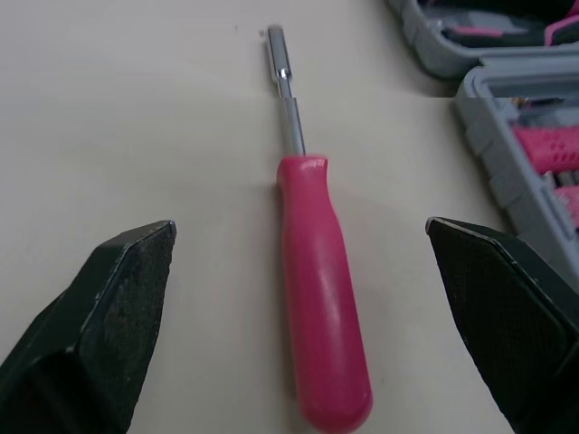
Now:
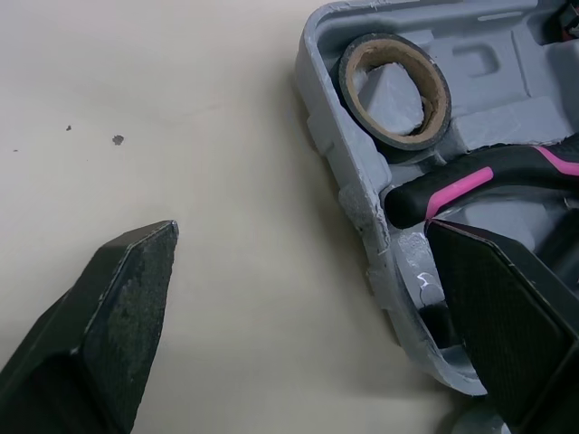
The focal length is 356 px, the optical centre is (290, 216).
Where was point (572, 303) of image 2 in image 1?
on the gripper
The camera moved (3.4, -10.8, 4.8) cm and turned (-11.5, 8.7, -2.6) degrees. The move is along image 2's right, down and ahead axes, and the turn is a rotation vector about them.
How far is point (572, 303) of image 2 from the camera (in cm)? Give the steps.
Match in image 1: it moves with the camera, so can't triangulate
Depth by eye ≈ 5.9 cm
